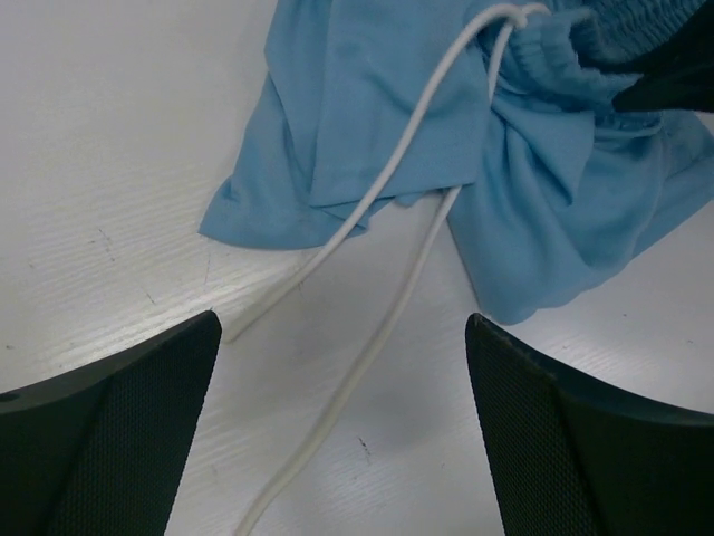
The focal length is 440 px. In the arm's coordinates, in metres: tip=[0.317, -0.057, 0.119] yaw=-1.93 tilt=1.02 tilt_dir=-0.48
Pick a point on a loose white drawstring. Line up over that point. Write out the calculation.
Loose white drawstring: at (403, 294)
Where the gripper would land: (311, 323)
Error right in the picture ≈ 0.055 m
Error up in the picture ≈ 0.019 m
Picture right, in the arm's axes = (cos(yaw), sin(yaw)) = (cos(-1.93), sin(-1.93)) = (-0.352, -0.936)
Picture up, in the arm's axes = (-sin(yaw), cos(yaw)) = (0.936, -0.352)
Move = error right · picture right + error up · picture up = 0.055 · (-0.352, -0.936) + 0.019 · (0.936, -0.352) = (-0.002, -0.058) m
Goal = tip + move = (0.317, -0.057) + (-0.002, -0.058) = (0.315, -0.115) m
Distance to move = √((-0.002)² + (-0.058)²) = 0.058 m
Already lined up (within 0.02 m)? 0.058 ≥ 0.02, so no
